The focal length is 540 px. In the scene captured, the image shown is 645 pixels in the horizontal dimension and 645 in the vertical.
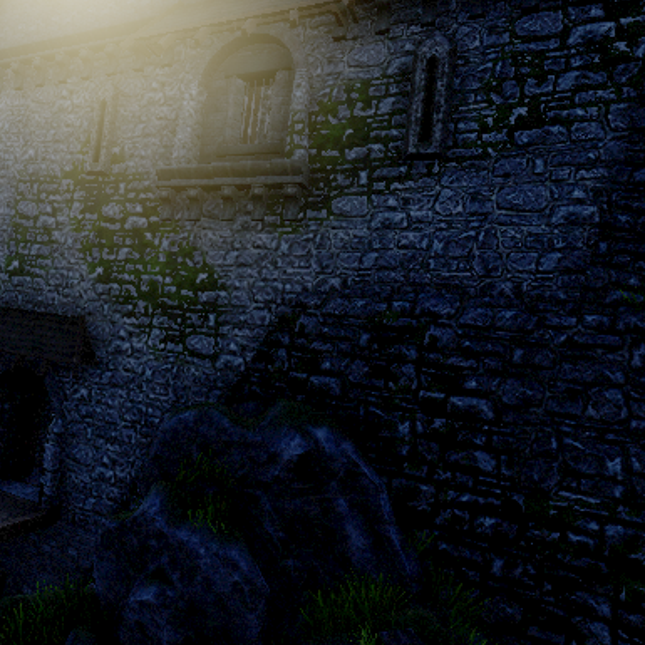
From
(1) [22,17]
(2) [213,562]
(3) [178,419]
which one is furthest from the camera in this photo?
(1) [22,17]

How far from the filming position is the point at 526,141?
37.9 feet

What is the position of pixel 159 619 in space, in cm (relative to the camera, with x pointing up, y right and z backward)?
(-483, -267, -845)

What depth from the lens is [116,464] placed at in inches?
548

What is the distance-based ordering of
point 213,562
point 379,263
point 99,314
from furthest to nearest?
point 99,314
point 379,263
point 213,562

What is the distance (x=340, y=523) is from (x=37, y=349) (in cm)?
998

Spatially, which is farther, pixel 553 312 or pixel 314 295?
pixel 314 295

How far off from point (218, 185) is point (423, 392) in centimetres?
697

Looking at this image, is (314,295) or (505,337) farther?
(314,295)

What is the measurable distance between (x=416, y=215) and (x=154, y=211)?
699 cm

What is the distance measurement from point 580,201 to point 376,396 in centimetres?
541

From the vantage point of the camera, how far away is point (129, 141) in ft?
48.4

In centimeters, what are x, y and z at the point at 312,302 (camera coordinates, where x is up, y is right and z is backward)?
(47, -31, -1247)

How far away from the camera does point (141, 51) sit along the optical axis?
552 inches

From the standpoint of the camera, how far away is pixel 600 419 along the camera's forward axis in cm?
1027

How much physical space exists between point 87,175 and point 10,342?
217 inches

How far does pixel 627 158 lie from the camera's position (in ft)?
35.9

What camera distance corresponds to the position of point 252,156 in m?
13.9

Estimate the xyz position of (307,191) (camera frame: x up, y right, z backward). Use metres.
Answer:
(3.13, -0.43, -12.92)

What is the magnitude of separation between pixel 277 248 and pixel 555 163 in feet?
19.7

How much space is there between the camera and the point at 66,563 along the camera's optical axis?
1401cm

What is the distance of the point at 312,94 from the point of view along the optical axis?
43.0 feet

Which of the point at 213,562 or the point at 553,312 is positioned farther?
the point at 553,312
